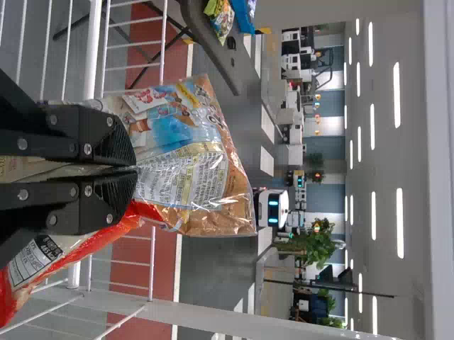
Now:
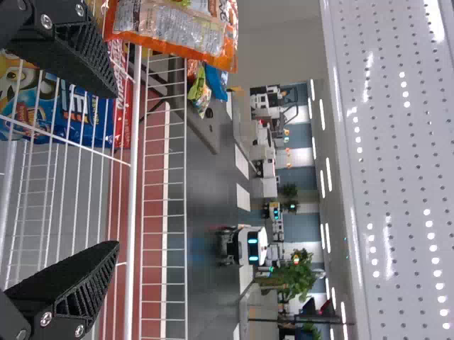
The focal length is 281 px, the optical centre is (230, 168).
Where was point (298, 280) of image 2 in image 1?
[317, 248]
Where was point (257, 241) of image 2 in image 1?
[278, 203]
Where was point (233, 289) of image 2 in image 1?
[251, 250]
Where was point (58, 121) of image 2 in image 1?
out of view
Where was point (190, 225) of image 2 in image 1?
hidden
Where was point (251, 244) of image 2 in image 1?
[272, 205]
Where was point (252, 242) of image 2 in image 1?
[273, 204]
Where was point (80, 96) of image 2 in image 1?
out of view
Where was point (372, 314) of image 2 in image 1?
out of view
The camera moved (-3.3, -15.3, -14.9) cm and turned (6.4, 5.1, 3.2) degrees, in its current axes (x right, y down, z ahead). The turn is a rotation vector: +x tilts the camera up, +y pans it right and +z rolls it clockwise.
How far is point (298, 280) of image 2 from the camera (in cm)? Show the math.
Same point in image 1: (317, 248)
Lens distortion: small
Without the rotation = (317, 248) rotated by (-6.4, -5.1, -3.2) degrees = (298, 276)
Shift in y = 276 - 280 = -4 px, too small to triangulate
Estimated depth ≈ 661.8 cm
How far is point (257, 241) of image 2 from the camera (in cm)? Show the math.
Same point in image 1: (278, 203)
Lens distortion: small
Without the rotation = (278, 203) rotated by (-6.4, -5.1, -3.2) degrees = (256, 233)
Shift in y = 233 - 241 = -8 px, too small to triangulate
Estimated depth ≈ 426.9 cm
